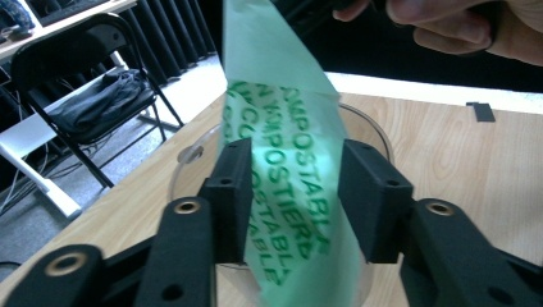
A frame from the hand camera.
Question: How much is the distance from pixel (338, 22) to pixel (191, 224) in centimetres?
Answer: Pixel (338, 22) and pixel (191, 224) are 141.1 centimeters apart.

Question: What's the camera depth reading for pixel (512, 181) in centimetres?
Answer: The estimated depth of pixel (512, 181) from the camera is 32.2 centimeters.

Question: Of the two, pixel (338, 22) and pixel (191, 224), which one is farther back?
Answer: Of pixel (338, 22) and pixel (191, 224), the one with the larger depth is pixel (338, 22).

